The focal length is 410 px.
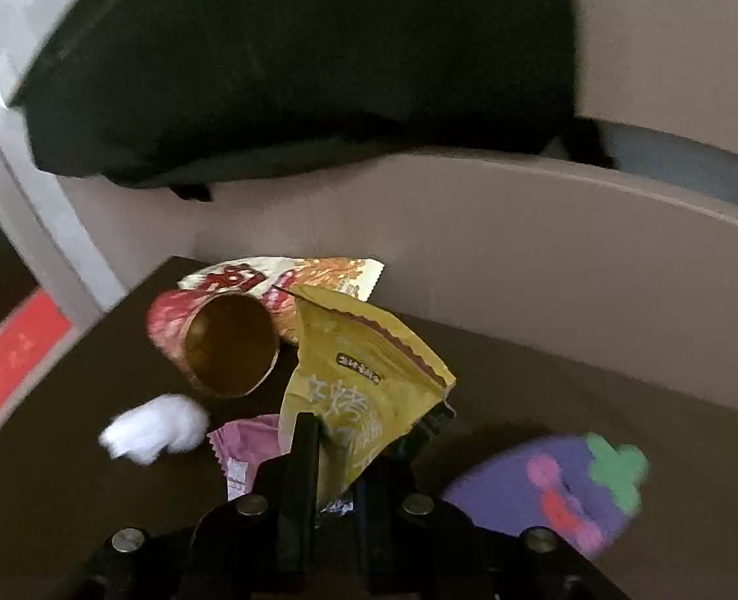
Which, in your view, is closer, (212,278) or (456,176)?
(456,176)

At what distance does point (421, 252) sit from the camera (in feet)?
0.804

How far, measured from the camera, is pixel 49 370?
0.303 metres

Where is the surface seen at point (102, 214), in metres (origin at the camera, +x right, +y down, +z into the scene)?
(-0.404, -0.137, 0.515)

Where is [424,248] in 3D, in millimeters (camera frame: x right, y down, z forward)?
(33, -31, 241)

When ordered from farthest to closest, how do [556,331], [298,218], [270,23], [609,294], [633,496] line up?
[298,218], [556,331], [609,294], [270,23], [633,496]

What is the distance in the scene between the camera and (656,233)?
0.496ft

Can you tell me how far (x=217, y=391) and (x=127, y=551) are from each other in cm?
17.7

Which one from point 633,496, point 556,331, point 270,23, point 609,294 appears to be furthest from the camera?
point 556,331

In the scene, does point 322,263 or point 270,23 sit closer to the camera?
point 270,23

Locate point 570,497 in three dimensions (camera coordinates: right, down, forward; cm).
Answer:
(8.5, 7.9, 13.7)

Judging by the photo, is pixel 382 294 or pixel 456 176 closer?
pixel 456 176

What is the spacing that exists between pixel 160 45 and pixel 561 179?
0.244m

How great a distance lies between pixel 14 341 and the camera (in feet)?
4.350

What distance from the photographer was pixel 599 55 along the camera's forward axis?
0.118 metres

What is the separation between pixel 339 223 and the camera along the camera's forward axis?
266 millimetres

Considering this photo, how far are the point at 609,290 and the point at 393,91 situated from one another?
0.476 feet

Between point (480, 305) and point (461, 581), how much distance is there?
20.3 cm

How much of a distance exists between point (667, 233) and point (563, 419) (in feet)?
0.366

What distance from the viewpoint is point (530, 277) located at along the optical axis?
21.2cm

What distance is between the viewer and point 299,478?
3.28 inches

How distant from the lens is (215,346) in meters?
0.227

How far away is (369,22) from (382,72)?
0.95 inches
